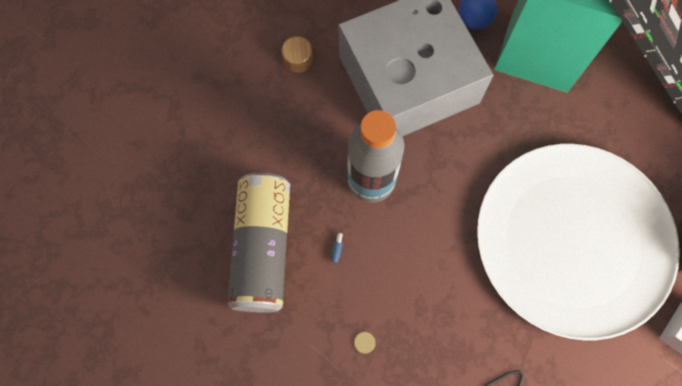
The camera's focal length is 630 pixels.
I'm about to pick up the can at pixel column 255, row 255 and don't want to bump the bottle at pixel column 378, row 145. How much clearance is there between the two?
about 6.1 centimeters
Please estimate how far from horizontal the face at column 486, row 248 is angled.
about 23°
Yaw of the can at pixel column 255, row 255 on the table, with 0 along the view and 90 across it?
about 3°
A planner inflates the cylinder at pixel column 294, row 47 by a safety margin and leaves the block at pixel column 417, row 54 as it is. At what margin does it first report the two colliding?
about 3.0 centimeters
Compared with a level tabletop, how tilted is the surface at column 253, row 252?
about 3°
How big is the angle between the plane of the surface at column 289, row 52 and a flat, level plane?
about 0°
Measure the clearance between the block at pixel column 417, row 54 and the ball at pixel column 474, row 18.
about 2.3 centimeters
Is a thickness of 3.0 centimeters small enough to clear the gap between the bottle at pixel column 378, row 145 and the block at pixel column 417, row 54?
no
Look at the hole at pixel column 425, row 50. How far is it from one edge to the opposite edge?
about 1.8 centimeters
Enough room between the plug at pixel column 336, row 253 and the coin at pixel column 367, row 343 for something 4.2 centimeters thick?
yes
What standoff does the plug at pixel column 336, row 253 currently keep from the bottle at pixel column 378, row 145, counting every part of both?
about 4.3 centimeters
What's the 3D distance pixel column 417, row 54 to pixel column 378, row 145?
about 15.5 centimeters
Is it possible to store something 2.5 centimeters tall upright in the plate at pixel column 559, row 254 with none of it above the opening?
no
